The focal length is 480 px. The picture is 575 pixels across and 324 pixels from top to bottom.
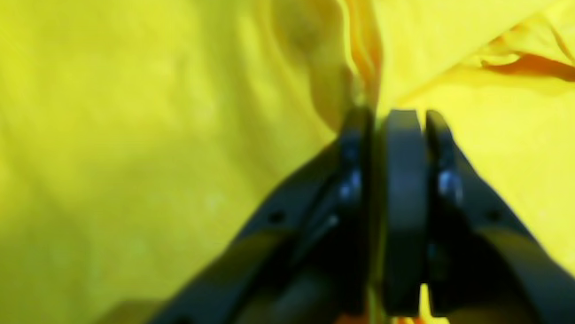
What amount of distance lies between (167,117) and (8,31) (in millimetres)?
50

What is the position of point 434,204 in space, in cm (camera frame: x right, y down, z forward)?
(2.9, 0.8, 9.1)

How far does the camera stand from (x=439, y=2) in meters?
0.161

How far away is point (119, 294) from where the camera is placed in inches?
6.29

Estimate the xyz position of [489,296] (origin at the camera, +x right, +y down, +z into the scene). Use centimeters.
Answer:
(3.4, 2.3, 7.6)

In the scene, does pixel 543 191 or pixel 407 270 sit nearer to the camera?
pixel 407 270

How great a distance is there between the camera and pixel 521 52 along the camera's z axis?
0.168 meters

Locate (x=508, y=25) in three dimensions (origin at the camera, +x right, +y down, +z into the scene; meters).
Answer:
(0.078, -0.049, 0.159)

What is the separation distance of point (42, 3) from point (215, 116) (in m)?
0.060

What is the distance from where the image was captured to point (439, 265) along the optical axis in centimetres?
9.2

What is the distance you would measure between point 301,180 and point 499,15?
10.9 centimetres

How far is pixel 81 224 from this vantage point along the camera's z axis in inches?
6.33

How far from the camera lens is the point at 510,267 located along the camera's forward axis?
0.068 metres

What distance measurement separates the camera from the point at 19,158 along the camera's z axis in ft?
0.529

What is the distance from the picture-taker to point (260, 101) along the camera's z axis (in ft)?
0.524

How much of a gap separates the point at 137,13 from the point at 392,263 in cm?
12.1

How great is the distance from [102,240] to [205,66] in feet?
0.205

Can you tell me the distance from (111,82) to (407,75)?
0.312 ft

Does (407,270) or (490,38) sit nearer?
(407,270)

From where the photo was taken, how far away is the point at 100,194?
162 millimetres

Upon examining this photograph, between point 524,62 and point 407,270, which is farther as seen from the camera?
point 524,62
